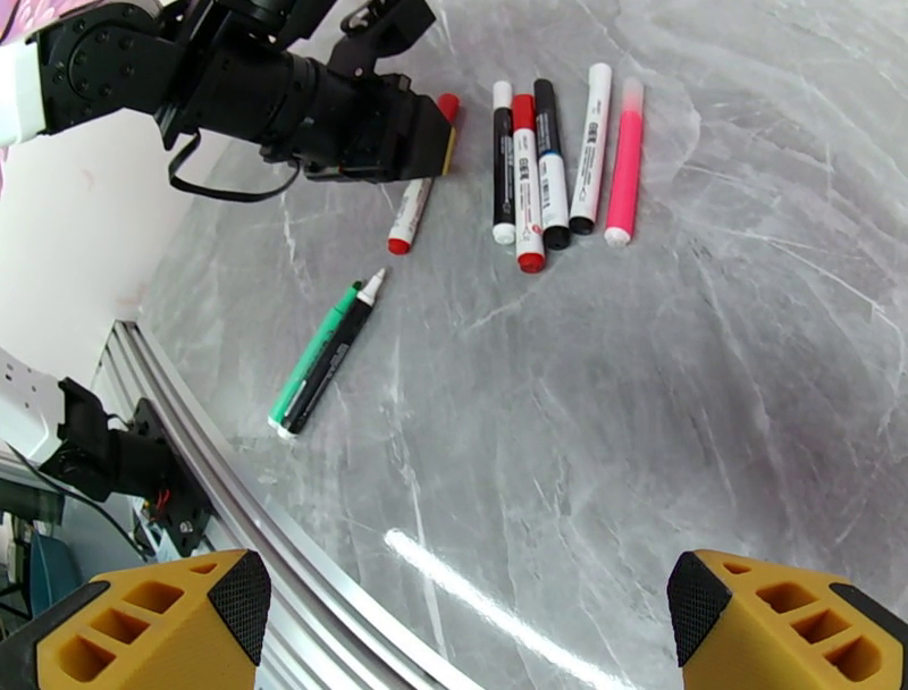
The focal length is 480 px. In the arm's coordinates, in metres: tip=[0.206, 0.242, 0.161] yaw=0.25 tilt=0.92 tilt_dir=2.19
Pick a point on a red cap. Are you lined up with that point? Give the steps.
Red cap: pixel (524, 109)
Spot straight below the gripper: (603, 541)
Gap right in the picture ≈ -0.018 m
Gap up in the picture ≈ 0.280 m
Picture right, in the arm's axes = (cos(yaw), sin(yaw)) = (cos(0.25), sin(0.25)) = (0.969, 0.247)
Picture up, in the arm's axes = (-sin(yaw), cos(yaw)) = (-0.247, 0.969)
Move = gap right × picture right + gap up × picture up = -0.018 × (0.969, 0.247) + 0.280 × (-0.247, 0.969) = (-0.087, 0.267) m
New position = tip + move = (0.206, 0.242) + (-0.087, 0.267) = (0.119, 0.509) m
Distance to move = √((-0.087)² + 0.267²) = 0.281 m
Lined up (within 0.02 m)? 0.281 ≥ 0.02, so no
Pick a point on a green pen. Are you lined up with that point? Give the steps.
Green pen: pixel (326, 331)
Spot straight below the gripper: (603, 541)
Gap right in the picture ≈ -0.178 m
Gap up in the picture ≈ 0.140 m
Picture right, in the arm's axes = (cos(yaw), sin(yaw)) = (cos(0.25), sin(0.25)) = (0.969, 0.247)
Picture up, in the arm's axes = (-sin(yaw), cos(yaw)) = (-0.247, 0.969)
Move = gap right × picture right + gap up × picture up = -0.178 × (0.969, 0.247) + 0.140 × (-0.247, 0.969) = (-0.207, 0.092) m
New position = tip + move = (0.206, 0.242) + (-0.207, 0.092) = (-0.001, 0.334) m
Distance to move = √((-0.207)² + 0.092²) = 0.227 m
Lined up (within 0.02 m)? 0.227 ≥ 0.02, so no
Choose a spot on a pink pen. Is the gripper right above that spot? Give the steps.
Pink pen: pixel (625, 181)
Spot straight below the gripper: (603, 541)
Gap right in the picture ≈ 0.037 m
Gap up in the picture ≈ 0.198 m
Picture right, in the arm's axes = (cos(yaw), sin(yaw)) = (cos(0.25), sin(0.25)) = (0.969, 0.247)
Picture up, in the arm's axes = (-sin(yaw), cos(yaw)) = (-0.247, 0.969)
Move = gap right × picture right + gap up × picture up = 0.037 × (0.969, 0.247) + 0.198 × (-0.247, 0.969) = (-0.013, 0.201) m
New position = tip + move = (0.206, 0.242) + (-0.013, 0.201) = (0.193, 0.443) m
Distance to move = √((-0.013)² + 0.201²) = 0.201 m
Lined up (within 0.02 m)? 0.201 ≥ 0.02, so no
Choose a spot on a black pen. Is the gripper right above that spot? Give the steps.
Black pen: pixel (322, 372)
Spot straight below the gripper: (603, 541)
Gap right in the picture ≈ -0.180 m
Gap up in the picture ≈ 0.112 m
Picture right, in the arm's axes = (cos(yaw), sin(yaw)) = (cos(0.25), sin(0.25)) = (0.969, 0.247)
Picture up, in the arm's axes = (-sin(yaw), cos(yaw)) = (-0.247, 0.969)
Move = gap right × picture right + gap up × picture up = -0.180 × (0.969, 0.247) + 0.112 × (-0.247, 0.969) = (-0.202, 0.064) m
New position = tip + move = (0.206, 0.242) + (-0.202, 0.064) = (0.004, 0.306) m
Distance to move = √((-0.202)² + 0.064²) = 0.212 m
Lined up (within 0.02 m)? 0.212 ≥ 0.02, so no
